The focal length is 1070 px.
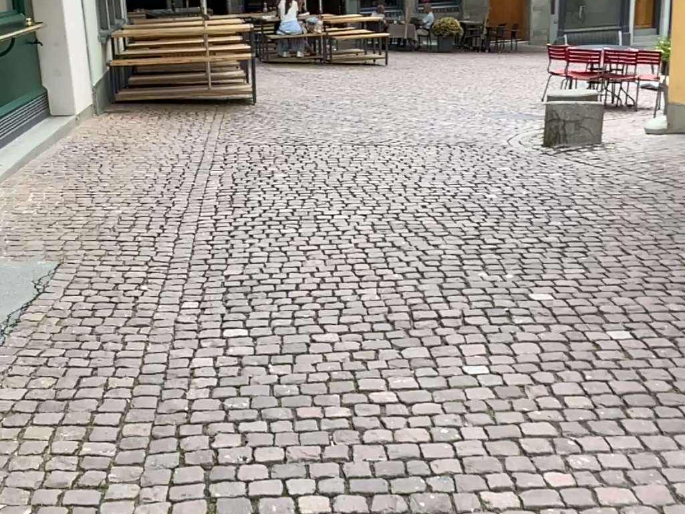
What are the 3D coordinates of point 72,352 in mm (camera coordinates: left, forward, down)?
(1076, 4186, 381)

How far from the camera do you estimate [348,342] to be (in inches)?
168

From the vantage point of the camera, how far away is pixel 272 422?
3.54 meters

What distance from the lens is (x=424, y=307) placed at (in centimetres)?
468

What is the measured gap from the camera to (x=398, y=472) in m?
3.18

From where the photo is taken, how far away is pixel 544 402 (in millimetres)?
3674

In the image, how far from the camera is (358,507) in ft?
9.76

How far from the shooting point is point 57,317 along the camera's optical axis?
181 inches

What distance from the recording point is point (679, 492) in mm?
3037

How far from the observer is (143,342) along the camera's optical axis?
4296 millimetres
